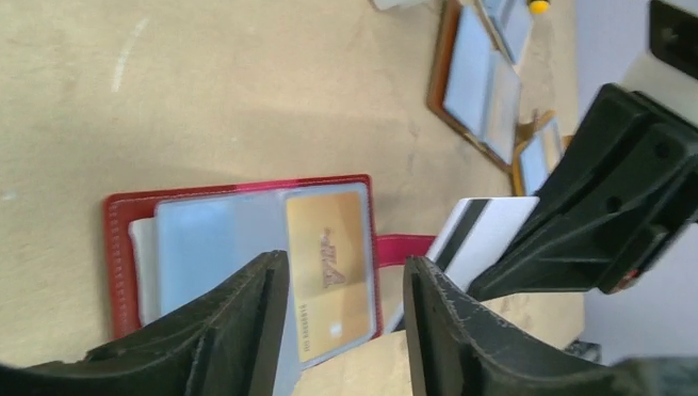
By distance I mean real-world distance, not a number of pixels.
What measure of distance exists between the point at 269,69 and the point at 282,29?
0.026m

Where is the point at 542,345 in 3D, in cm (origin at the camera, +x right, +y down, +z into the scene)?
(3.3, 2.5, 7.7)

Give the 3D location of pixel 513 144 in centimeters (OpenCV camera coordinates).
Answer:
(16.8, -5.4, 46.1)

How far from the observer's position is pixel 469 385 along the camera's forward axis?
6.1 centimetres

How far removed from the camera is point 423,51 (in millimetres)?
350

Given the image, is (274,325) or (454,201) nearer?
(274,325)

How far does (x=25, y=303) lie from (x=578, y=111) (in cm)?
69.1

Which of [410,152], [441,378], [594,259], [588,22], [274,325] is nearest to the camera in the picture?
[441,378]

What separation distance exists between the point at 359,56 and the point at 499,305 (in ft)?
0.933

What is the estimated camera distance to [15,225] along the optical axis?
0.160 m

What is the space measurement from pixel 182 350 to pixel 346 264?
0.636 ft

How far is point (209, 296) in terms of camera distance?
4.10 inches

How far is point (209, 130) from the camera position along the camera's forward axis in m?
0.215

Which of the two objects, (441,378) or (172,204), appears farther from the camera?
(172,204)

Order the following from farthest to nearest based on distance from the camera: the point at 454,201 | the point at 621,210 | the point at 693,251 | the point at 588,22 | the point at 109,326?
the point at 588,22 → the point at 693,251 → the point at 454,201 → the point at 621,210 → the point at 109,326

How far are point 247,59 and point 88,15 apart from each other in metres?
0.073

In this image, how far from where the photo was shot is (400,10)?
32.8 cm

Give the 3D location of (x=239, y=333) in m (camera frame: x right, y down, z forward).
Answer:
(-0.022, 0.027, 0.093)

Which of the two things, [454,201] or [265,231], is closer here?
[265,231]

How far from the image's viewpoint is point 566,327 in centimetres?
59.8

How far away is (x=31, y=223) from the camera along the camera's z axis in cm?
16.4

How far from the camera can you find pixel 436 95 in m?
0.354

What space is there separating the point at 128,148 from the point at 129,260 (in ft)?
0.147
